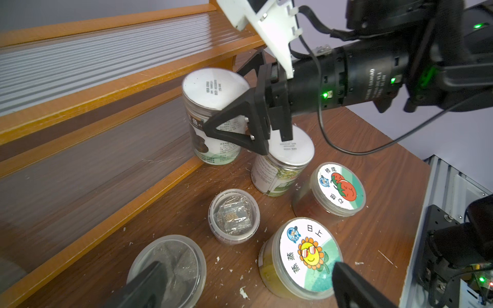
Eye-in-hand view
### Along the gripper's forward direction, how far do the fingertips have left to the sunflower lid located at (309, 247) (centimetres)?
8.1

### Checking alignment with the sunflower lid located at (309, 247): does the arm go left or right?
right

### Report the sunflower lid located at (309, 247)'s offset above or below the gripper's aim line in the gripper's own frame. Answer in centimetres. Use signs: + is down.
8.5

